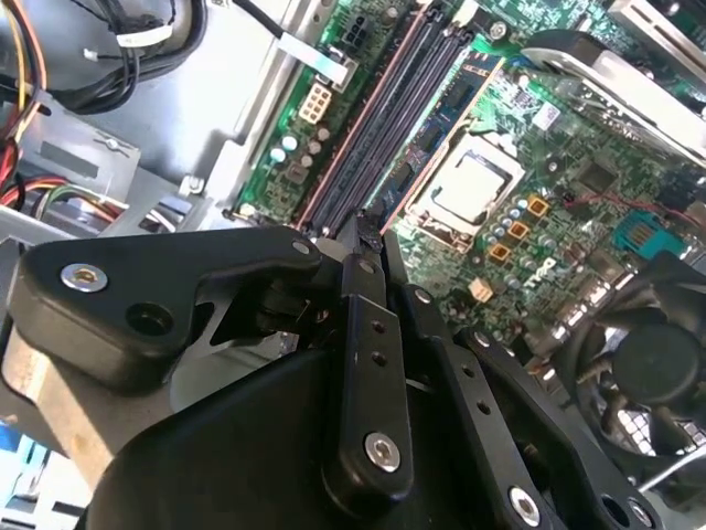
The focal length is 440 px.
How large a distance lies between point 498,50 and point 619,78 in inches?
2.96

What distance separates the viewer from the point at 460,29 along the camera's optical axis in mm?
221

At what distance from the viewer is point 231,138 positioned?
26.6 cm

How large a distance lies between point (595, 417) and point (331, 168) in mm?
197

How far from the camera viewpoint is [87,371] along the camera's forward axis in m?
0.065

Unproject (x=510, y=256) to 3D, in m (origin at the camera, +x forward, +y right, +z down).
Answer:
(0.296, 0.108, -0.005)

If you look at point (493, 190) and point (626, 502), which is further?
point (493, 190)

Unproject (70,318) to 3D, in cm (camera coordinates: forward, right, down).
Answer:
(6.2, -4.0, 0.8)

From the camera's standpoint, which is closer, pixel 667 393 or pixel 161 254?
pixel 161 254

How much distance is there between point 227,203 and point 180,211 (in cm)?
2.9

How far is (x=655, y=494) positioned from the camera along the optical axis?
0.207 metres

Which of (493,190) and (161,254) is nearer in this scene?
(161,254)

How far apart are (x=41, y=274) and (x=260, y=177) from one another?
20.6 centimetres

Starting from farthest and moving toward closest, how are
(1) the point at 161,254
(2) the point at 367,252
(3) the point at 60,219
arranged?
(3) the point at 60,219 → (2) the point at 367,252 → (1) the point at 161,254

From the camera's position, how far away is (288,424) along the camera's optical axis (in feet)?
0.226

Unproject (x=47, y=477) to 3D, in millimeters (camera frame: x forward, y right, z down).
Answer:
(165, -116, 81)

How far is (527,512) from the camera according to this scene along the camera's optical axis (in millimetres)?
63

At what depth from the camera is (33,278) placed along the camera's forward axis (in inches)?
2.50

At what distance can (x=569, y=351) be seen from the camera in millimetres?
266

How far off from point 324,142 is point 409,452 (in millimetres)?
209

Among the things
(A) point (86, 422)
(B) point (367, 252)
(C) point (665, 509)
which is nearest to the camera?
(A) point (86, 422)

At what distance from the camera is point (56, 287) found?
64 mm

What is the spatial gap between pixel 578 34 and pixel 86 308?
197 millimetres
